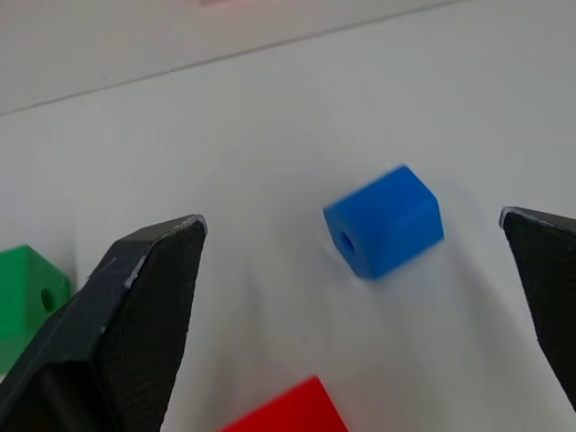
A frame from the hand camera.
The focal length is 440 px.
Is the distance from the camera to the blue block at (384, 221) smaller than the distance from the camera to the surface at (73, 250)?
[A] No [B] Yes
B
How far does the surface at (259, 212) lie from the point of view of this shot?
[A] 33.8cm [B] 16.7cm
B
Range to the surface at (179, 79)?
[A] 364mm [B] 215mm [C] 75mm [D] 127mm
B
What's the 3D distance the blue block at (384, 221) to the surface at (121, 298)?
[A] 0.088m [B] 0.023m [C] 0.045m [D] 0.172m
A
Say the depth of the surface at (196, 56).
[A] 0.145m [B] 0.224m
B
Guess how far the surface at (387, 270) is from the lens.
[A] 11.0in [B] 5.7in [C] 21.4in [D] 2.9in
B
